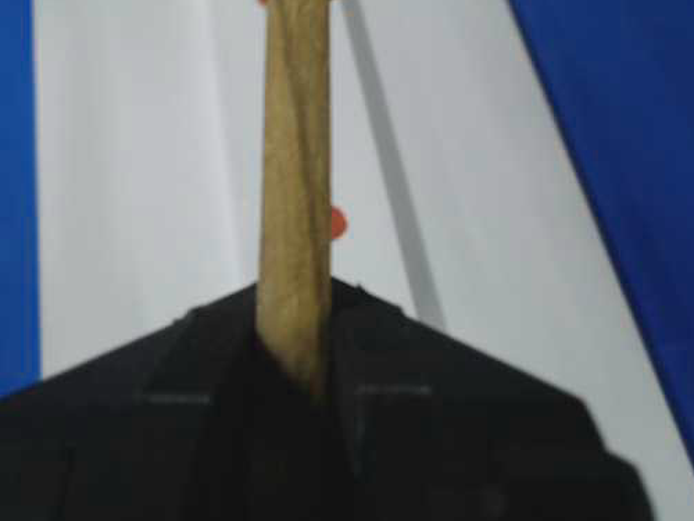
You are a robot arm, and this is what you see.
<question>Could you estimate how far the surface at (96, 122) is from the camera (centimeters)?</question>
<answer>38.4</answer>
<question>How far back from the lens is the surface at (530, 170) (centimeters)?</question>
<answer>38.5</answer>
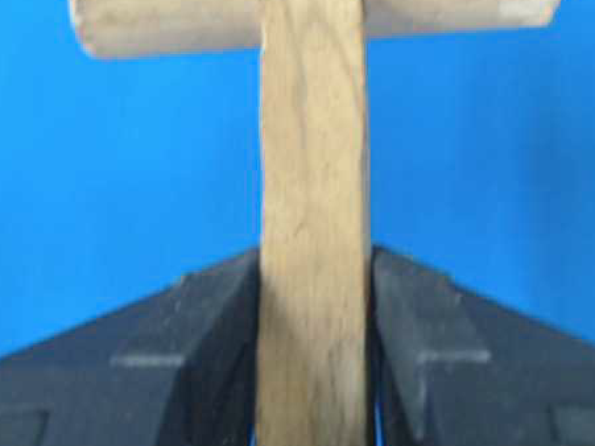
<question>Could you estimate how far the hammer handle at pixel (313, 161) is from the camera (centimeters)?</question>
<answer>13.1</answer>
<question>How far back from the lens is the surface at (41, 263) (centimeters)?</question>
<answer>27.2</answer>
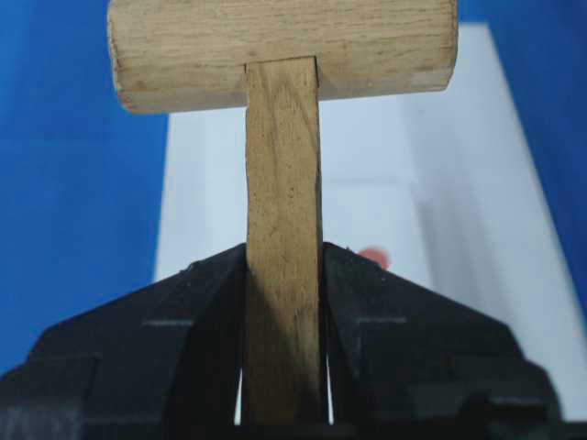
<question>Could you estimate how far the handle at pixel (282, 229) is from the camera (centimeters)?</question>
<answer>13.0</answer>
<question>How far back from the lens is the surface at (51, 235) (centimeters)?</question>
<answer>32.6</answer>
